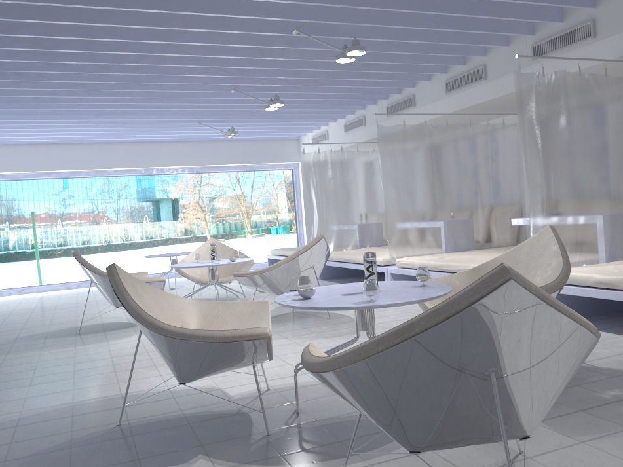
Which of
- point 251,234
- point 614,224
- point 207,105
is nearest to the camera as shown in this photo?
point 614,224

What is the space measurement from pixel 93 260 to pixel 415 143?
25.1 feet

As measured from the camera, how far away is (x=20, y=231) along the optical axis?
1111 centimetres

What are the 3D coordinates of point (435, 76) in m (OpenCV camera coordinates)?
(1.49, -1.89, 6.95)

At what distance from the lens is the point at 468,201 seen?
6.75m

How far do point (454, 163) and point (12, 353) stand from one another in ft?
15.9

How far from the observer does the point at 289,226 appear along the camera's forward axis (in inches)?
516

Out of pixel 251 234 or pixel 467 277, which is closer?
pixel 467 277

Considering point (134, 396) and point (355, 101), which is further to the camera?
point (355, 101)

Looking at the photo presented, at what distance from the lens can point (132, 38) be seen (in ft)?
15.6

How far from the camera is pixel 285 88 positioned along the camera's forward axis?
710 cm

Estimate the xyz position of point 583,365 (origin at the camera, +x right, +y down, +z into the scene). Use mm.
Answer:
(1459, 710, 3099)

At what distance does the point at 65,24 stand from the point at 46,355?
2577 millimetres

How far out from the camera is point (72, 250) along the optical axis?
37.5 feet

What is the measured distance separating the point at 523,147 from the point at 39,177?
819cm

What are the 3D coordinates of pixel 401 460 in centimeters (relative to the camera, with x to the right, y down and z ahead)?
(33, 82, 209)

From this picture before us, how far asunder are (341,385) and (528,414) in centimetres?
53

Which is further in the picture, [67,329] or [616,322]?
[67,329]

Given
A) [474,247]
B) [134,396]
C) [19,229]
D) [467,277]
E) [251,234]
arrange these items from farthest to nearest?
1. [251,234]
2. [19,229]
3. [474,247]
4. [467,277]
5. [134,396]

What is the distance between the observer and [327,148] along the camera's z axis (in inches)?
396

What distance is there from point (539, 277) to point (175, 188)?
9961mm

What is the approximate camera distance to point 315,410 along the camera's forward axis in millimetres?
2710

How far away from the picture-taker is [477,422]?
1586mm
